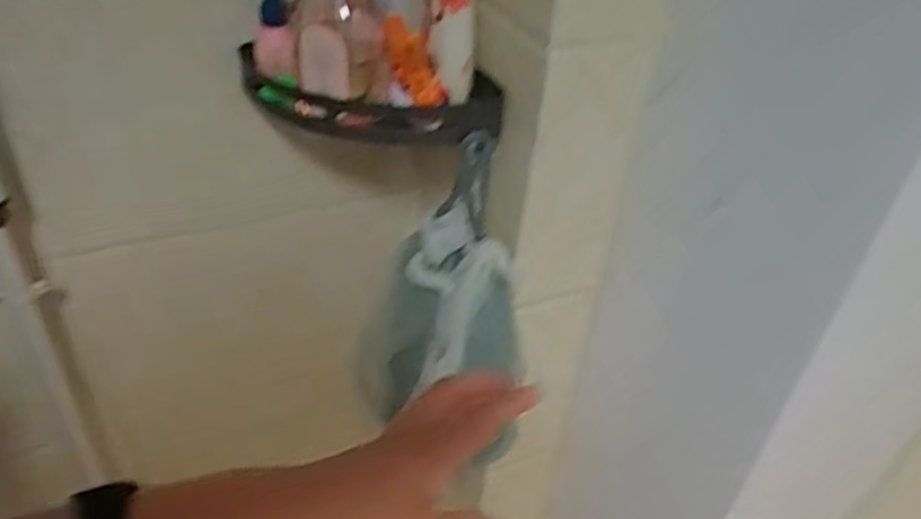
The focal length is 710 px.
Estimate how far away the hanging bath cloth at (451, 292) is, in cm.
75.7
